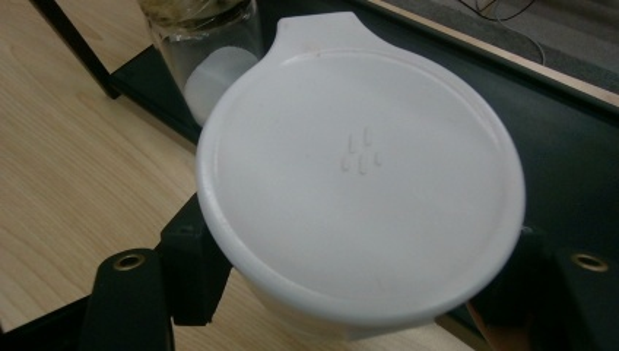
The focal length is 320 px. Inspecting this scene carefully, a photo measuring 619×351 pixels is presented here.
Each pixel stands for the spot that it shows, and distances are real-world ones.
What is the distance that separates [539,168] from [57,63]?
1.268ft

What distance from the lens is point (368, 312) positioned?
53 millimetres

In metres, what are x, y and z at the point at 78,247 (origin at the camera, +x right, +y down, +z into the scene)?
(-0.144, 0.045, 0.196)

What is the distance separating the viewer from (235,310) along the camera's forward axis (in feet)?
0.593

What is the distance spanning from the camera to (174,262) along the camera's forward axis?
0.069 m

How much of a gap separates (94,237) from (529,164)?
291mm

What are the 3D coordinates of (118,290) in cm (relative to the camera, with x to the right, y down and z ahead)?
(-3.5, 2.1, 5.7)

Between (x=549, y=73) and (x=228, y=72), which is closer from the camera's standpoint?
(x=228, y=72)

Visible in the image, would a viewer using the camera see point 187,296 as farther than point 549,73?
No

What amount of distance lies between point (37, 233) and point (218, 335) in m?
0.135

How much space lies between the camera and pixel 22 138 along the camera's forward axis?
23.3cm

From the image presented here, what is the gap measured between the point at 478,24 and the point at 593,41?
453 millimetres

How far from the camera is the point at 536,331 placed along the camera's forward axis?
66 millimetres

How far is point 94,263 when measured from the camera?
191 mm

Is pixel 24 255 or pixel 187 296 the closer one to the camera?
pixel 187 296

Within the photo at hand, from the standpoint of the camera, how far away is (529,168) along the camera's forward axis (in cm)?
21.4

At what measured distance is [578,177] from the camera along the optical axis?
0.694ft
